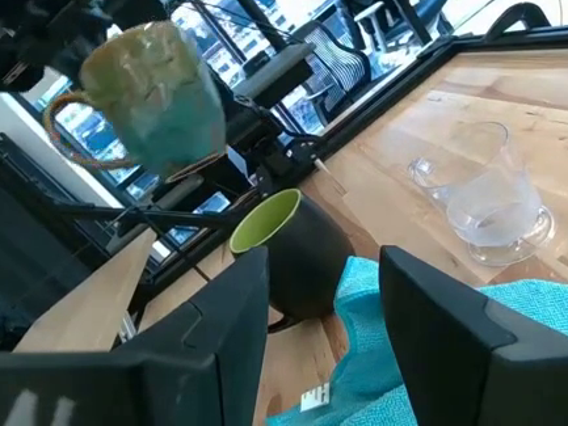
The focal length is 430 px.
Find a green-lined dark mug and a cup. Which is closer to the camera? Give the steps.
Green-lined dark mug: pixel (287, 224), depth ≈ 36.7 cm
Cup: pixel (483, 182), depth ≈ 29.7 cm
Comparison: 29.7 < 36.7
Closer to the camera: cup
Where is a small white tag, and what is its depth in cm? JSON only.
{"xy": [316, 397], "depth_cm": 32.1}
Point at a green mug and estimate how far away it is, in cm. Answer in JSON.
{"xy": [144, 76], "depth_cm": 34.1}
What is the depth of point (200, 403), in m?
0.048
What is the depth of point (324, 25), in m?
3.522
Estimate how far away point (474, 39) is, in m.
0.702
